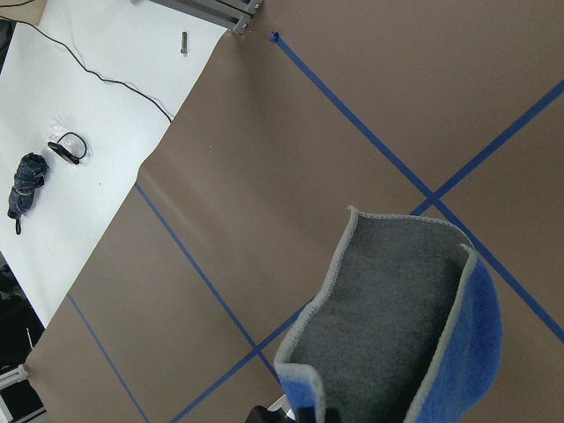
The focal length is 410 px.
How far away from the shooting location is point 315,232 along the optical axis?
2.025ft

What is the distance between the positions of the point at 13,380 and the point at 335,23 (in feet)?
4.291

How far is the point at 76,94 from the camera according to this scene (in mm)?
1036

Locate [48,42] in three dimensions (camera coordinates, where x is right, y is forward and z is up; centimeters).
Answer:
(-61.7, 106.6, 44.0)

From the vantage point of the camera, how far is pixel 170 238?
785 mm

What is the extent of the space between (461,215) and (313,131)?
0.231m

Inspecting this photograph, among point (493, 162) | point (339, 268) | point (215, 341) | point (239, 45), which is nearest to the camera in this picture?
point (339, 268)

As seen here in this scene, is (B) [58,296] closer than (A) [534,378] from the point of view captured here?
No

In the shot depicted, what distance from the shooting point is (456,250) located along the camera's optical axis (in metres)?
0.226

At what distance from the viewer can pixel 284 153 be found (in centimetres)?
62.3

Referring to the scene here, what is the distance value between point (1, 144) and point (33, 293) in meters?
0.486

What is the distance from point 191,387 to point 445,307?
731mm

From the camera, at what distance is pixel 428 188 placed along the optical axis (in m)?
0.521

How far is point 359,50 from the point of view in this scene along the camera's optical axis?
1.769 feet

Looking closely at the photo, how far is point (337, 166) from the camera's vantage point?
581 millimetres

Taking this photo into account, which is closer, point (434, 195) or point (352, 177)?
point (434, 195)

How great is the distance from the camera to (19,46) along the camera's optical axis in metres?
1.141

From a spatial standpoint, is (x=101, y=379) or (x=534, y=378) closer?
(x=534, y=378)

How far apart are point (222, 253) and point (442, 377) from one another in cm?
56.7

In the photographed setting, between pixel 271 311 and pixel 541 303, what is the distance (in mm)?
388

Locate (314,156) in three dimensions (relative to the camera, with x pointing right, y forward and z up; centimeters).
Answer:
(4.6, 59.8, 7.9)

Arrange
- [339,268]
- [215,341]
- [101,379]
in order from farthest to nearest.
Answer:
[101,379], [215,341], [339,268]

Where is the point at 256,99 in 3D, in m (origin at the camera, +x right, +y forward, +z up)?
(-0.041, 0.633, 0.173)
